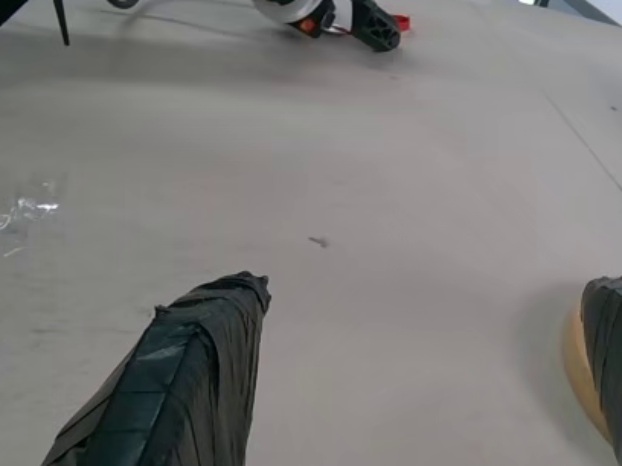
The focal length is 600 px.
Estimate the camera's range to point x=84, y=430. -> 62 mm
Depth reading at point x=307, y=35? -> 464 mm
point x=496, y=221 vs point x=76, y=217, which is further away -> Point x=496, y=221
nearer the camera? point x=171, y=250 or point x=601, y=351 -> Point x=601, y=351
Next, the distance between point x=76, y=217 and point x=601, y=351. -> 217 mm
